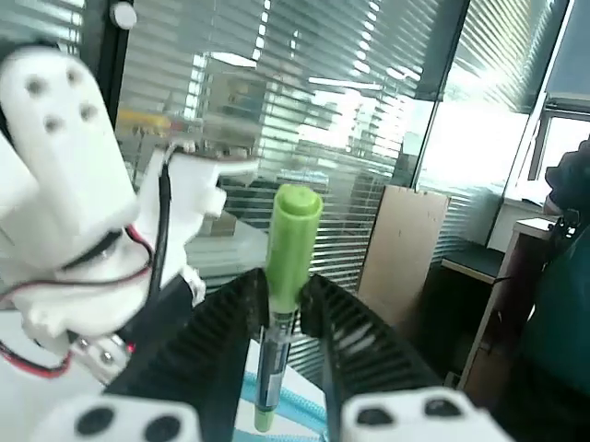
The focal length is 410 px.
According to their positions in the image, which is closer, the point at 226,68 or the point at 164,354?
the point at 164,354

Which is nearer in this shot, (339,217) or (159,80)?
(159,80)

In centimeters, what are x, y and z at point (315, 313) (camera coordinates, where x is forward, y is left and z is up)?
(12.0, -0.3, -2.7)

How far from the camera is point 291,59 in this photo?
90.9 cm

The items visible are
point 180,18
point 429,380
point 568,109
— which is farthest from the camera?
point 568,109

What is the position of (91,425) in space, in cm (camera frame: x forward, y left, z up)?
(6.9, 3.5, -3.4)

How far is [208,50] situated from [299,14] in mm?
244

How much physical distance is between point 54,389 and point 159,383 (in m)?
0.448

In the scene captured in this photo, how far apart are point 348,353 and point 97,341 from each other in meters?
0.196

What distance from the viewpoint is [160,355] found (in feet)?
0.302

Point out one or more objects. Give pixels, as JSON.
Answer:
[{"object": "marker", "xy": [288, 250]}]

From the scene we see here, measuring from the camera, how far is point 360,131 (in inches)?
45.30

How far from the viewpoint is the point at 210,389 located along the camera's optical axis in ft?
0.276

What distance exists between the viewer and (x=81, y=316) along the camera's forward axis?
0.236m

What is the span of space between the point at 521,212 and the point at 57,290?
214.1 centimetres

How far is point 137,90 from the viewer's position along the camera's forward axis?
27.07 inches

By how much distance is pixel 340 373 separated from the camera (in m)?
0.088

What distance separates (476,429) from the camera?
0.070 metres
